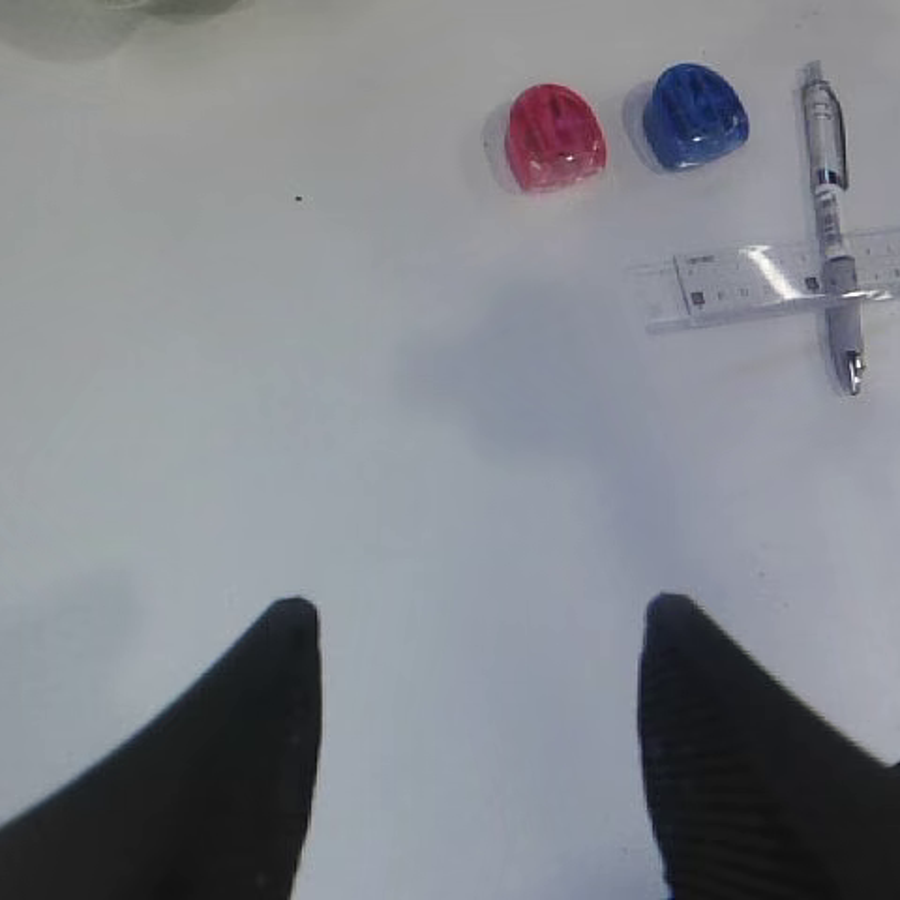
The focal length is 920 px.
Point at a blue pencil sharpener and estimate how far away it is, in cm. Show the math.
Location: (696, 120)
Edges: (668, 69), (713, 160)
Size in the image = sqrt((713 - 668)**2 + (160 - 69)**2) = 102 px
Actual size ~ 4.1 cm
Distance from the camera = focal length * actual size / size in the image = 920 * 4.1 / 102 = 37.0 cm
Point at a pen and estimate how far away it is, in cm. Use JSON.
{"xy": [822, 107], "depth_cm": 39.3}
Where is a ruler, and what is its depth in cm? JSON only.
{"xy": [758, 280], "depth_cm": 36.3}
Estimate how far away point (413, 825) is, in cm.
31.0
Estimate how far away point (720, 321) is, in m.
0.37
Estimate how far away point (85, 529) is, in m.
0.33
